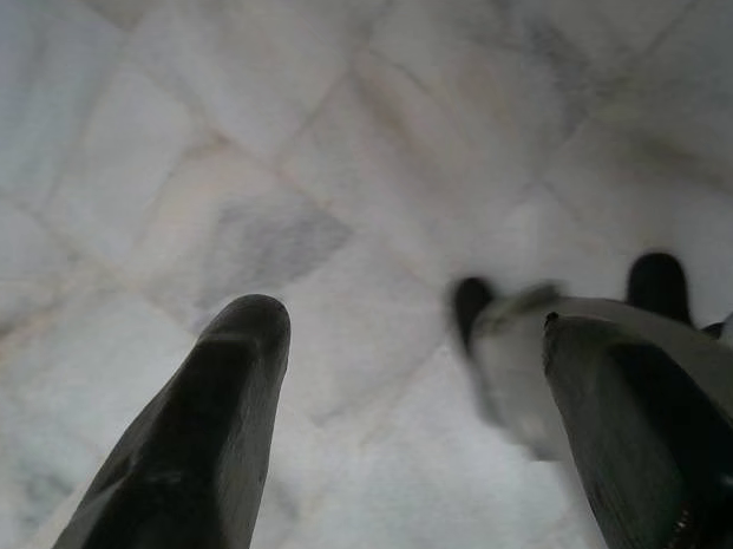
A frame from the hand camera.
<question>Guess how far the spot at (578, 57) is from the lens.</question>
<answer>Around 59.5 cm.</answer>
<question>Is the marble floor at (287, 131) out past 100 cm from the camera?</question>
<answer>No</answer>
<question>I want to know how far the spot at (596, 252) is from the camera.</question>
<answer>Its depth is about 60.8 cm.</answer>
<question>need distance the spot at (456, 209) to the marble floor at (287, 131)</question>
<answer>Best guess: 25.1 cm.</answer>
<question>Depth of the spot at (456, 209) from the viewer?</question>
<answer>It's about 62.6 cm away.</answer>
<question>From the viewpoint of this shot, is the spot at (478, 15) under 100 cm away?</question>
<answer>Yes</answer>
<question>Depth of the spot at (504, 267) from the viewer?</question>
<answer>It's about 62.3 cm away.</answer>
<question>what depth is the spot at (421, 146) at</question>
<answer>Approximately 62.7 cm.</answer>
